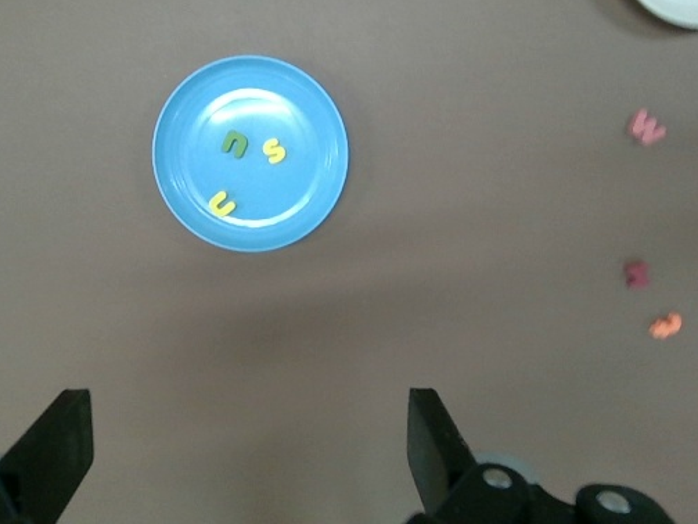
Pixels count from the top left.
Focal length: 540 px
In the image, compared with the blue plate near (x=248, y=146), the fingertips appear lower.
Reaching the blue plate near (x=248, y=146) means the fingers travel 0.028 metres left, 0.080 metres up and 0.401 metres forward.
